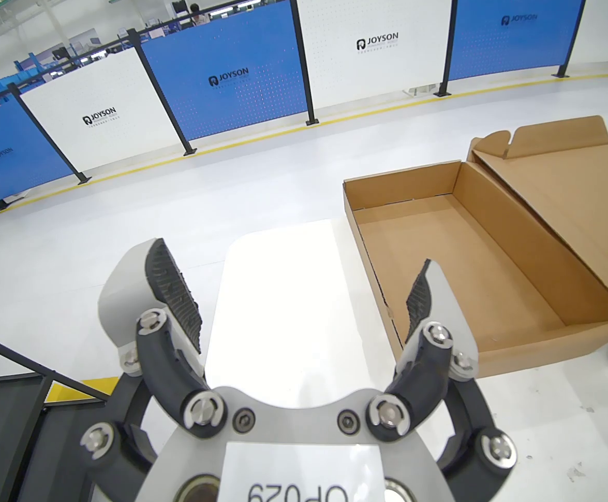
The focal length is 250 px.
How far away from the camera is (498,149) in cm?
42.2

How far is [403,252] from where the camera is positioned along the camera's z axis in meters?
0.383

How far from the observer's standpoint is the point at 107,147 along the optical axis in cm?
228.8

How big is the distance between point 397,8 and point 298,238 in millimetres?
2589

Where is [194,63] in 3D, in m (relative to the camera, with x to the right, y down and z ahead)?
(-0.930, -1.591, 1.967)

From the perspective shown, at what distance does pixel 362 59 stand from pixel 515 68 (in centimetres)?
161.5

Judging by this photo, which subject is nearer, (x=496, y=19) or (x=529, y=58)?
(x=496, y=19)

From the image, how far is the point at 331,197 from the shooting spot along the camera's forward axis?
163.6cm

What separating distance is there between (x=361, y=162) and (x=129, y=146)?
89.28 inches

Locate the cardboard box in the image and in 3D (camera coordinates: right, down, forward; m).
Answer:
(469, 260), at (0.235, 0.014, 0.357)

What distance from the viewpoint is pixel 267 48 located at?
1994 millimetres

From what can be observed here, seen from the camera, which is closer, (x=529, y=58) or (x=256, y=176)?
(x=256, y=176)

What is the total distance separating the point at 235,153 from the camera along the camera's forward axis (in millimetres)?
2306

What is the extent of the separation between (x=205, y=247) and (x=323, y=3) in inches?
82.81

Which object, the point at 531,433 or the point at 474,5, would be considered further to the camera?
the point at 474,5

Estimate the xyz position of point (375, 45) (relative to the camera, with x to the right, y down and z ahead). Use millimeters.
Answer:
(630, -1801, 2091)

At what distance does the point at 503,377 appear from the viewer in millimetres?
254

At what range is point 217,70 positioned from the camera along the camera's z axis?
2.037m
